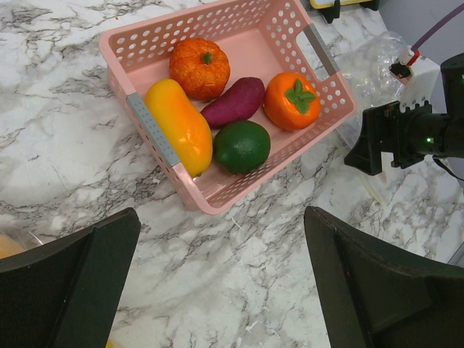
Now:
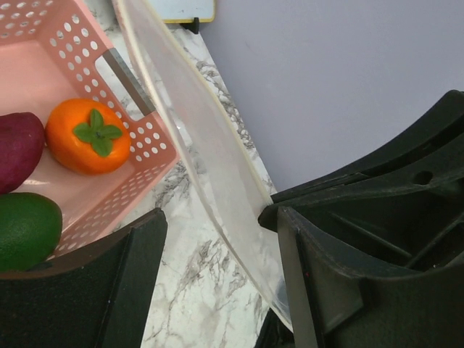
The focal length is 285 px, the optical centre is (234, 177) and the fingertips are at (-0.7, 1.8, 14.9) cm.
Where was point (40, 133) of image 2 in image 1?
[262, 90]
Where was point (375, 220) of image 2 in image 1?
out of view
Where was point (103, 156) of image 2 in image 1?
[302, 114]
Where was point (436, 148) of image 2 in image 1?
out of view
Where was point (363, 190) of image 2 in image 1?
out of view
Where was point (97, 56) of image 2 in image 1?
[299, 32]
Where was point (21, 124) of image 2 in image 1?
[253, 81]
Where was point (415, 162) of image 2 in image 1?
out of view
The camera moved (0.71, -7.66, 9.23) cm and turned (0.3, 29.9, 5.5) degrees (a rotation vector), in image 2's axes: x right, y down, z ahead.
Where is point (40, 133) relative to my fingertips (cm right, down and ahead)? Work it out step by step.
In image 1: (262, 90)
Lens distortion: small
Corrected for the turn = (262, 90) rotated by (-0.3, -29.9, -5.5) degrees = (96, 88)
Shift in x = 96 − 40 = 56 px
Pixels from centre = 96 − 234 = -138 px
Depth = (focal length × move right − pixels from centre × move ahead) / shift = (285 × 0.71 − (-138) × 9.23) / 56 = (202.35 − (-1273.74)) / 56 = 1476.09 / 56 = 26.4 cm
Right of the camera ≈ -18.2 cm
Down from the camera ≈ -4.1 cm
From the fingertips = (right, down, depth) − fingertips = (-18.2, -4.1, 26.4) − (-0.7, 1.8, 14.9) = (-17.5, -5.9, 11.5) cm
Between the fingers? no
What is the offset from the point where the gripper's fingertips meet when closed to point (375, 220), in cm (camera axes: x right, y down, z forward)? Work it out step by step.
In image 1: out of view, so can't triangulate
Depth by eye ≈ 15.2 cm
Right of the camera = (x − centre x) × depth / focal length = (375 − 234) × 15.2 / 285 = 7.5 cm
Down from the camera = (y − centre y) × depth / focal length = (220 − 177) × 15.2 / 285 = 2.3 cm
From the fingertips = (right, down, depth) − fingertips = (7.5, 2.3, 15.2) − (-0.7, 1.8, 14.9) = (8.2, 0.5, 0.3) cm
Between the fingers? no
